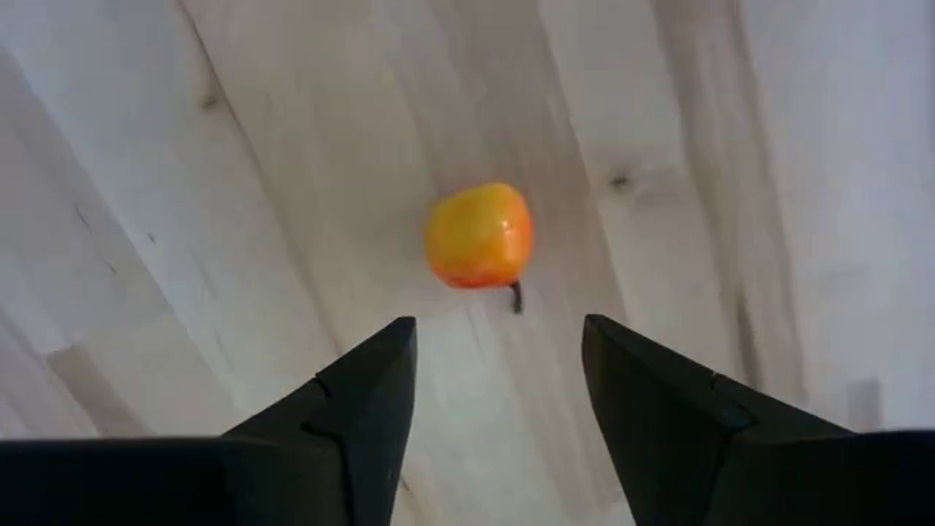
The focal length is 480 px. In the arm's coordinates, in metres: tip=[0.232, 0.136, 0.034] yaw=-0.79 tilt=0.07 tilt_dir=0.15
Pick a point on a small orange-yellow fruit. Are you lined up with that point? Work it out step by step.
Small orange-yellow fruit: at (481, 235)
Going straight down, the gripper lands at: (493, 278)
Offset right in the image ~ -0.006 m
Offset up in the image ~ 0.020 m
Image right, in the arm's axes = (cos(yaw), sin(yaw)) = (cos(-0.79), sin(-0.79)) = (0.704, -0.710)
Image up, in the arm's axes = (-sin(yaw), cos(yaw)) = (0.710, 0.704)
Move = offset right * image right + offset up * image up = -0.006 * (0.704, -0.710) + 0.020 * (0.710, 0.704) = (0.010, 0.018) m
Target = tip + move = (0.232, 0.136) + (0.010, 0.018) = (0.242, 0.154) m
Distance to move = sqrt(0.010**2 + 0.018**2) = 0.021 m
Lined up (within 0.02 m)? 0.021 >= 0.02, so no
